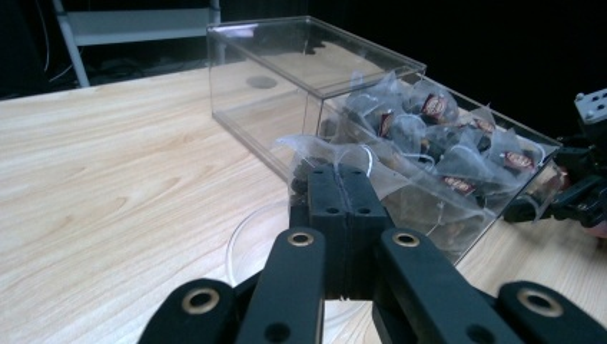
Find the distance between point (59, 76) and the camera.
163.7 cm
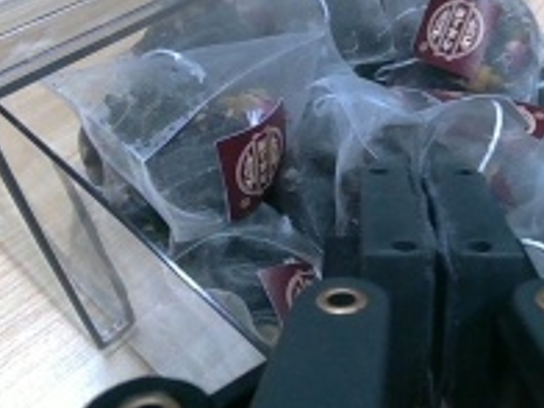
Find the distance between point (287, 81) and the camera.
12.5 cm
